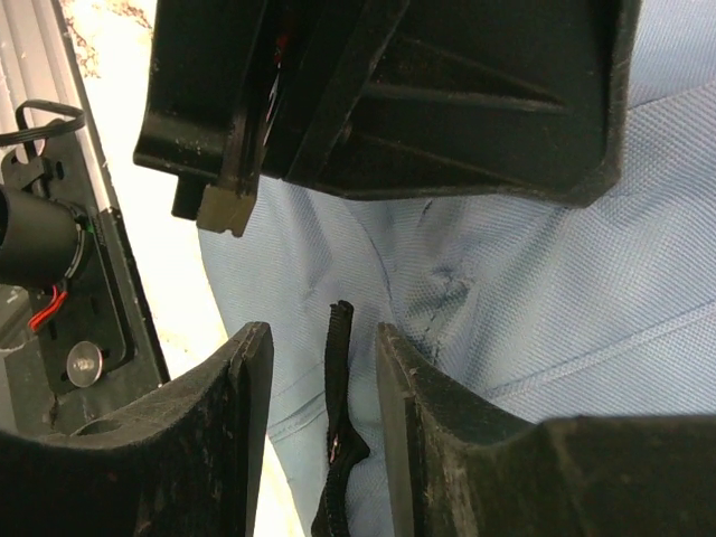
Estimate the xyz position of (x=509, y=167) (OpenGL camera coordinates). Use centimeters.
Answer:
(3.2, 2.1, -10.3)

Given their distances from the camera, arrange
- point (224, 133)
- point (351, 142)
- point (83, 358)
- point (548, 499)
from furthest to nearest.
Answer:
1. point (83, 358)
2. point (351, 142)
3. point (224, 133)
4. point (548, 499)

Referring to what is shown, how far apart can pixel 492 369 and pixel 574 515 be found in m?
0.112

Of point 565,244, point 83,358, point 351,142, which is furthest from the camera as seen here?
point 83,358

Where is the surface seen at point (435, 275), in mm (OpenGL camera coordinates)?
(24, -2, -150)

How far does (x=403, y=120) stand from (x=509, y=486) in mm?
67

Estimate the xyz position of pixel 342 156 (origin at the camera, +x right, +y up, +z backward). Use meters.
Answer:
(-0.003, 0.020, -0.086)

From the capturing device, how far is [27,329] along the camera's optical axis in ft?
1.117

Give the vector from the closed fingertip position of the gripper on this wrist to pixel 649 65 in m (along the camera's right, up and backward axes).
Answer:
(0.106, 0.086, -0.013)

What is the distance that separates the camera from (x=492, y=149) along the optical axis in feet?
0.322

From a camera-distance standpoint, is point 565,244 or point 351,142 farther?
point 565,244

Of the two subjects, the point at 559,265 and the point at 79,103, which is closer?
the point at 559,265

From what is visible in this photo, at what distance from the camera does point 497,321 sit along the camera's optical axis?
0.139 meters

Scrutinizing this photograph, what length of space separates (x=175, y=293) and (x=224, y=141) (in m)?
0.270

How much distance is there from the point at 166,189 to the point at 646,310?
0.290m

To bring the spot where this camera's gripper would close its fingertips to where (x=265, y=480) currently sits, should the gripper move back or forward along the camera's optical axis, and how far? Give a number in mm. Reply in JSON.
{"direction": "forward", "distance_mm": 120}

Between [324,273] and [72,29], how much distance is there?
352 millimetres

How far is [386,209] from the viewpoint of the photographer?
0.172 m

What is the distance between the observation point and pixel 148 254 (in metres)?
0.321

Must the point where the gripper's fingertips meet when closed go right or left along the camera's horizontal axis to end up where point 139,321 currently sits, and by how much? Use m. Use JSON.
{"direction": "left", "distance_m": 0.133}

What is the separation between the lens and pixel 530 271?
0.136 meters

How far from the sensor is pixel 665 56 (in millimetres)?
161

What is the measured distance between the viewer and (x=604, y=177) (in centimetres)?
11.1

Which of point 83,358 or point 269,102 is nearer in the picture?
point 269,102

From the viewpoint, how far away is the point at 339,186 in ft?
0.281

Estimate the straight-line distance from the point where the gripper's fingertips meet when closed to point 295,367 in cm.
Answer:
5.2

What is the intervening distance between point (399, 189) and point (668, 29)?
13.5cm
